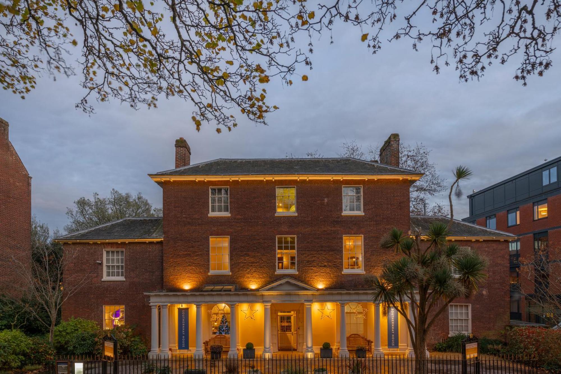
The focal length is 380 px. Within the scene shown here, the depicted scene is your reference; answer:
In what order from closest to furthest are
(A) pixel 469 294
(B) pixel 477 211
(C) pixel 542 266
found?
(A) pixel 469 294 < (C) pixel 542 266 < (B) pixel 477 211

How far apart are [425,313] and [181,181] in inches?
520

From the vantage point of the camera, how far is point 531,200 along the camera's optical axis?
109ft

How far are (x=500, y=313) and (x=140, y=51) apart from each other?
2233 centimetres

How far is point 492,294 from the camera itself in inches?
823

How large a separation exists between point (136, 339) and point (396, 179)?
51.1ft

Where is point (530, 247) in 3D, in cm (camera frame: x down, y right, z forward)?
(528, 2178, 3300)

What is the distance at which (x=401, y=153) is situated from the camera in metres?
30.4

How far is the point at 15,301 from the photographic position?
65.3 feet

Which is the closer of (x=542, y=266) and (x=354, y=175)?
(x=354, y=175)

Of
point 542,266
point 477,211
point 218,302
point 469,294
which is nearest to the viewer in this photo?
point 469,294

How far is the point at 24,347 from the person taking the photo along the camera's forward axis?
15.3 metres

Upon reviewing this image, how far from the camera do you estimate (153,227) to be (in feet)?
71.0

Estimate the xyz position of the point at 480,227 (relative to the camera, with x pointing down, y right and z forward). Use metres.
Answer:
(2.41, 11.91, 22.58)

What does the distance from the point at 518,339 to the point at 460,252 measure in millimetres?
8627

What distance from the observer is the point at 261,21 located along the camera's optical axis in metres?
5.75

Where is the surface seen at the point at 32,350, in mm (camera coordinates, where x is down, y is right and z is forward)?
(6781, -10323, 15766)

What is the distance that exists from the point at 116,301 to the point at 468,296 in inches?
672

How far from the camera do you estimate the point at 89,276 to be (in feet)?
67.1

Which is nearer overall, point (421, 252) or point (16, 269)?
point (421, 252)

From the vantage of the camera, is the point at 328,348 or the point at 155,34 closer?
the point at 155,34

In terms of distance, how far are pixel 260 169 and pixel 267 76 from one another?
1425 cm

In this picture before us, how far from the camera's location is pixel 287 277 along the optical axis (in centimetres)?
1920
